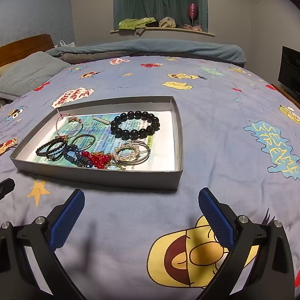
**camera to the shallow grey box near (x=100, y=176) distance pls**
roughly 150 mm

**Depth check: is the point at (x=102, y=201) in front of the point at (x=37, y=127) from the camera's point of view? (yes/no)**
yes

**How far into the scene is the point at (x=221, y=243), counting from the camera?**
roughly 64 mm

